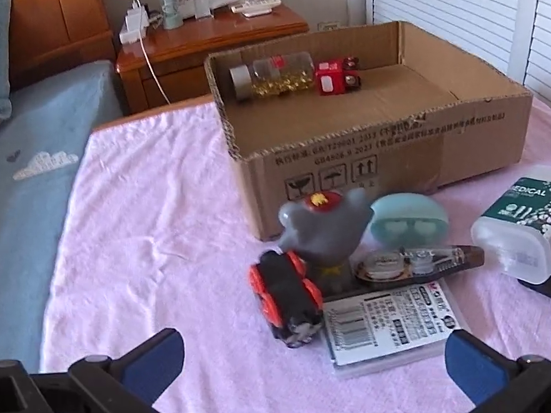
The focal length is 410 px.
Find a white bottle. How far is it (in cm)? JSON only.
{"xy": [530, 229], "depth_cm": 22.4}
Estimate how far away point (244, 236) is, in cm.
31.2
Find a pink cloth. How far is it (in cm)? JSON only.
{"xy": [157, 246], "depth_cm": 30.9}
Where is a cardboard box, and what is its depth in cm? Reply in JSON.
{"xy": [435, 116], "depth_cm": 27.7}
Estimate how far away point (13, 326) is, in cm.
35.2
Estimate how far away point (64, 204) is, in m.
0.505
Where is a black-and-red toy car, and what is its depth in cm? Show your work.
Pixel: (290, 297)
Endpoints: (265, 252), (310, 339)
Span in the image = sqrt((310 - 265)**2 + (339 - 252)**2) = 98 px
True span ~ 5.6 cm
Distance from the camera = focal length * true span / span in the image = 410 * 5.6 / 98 = 23.4 cm
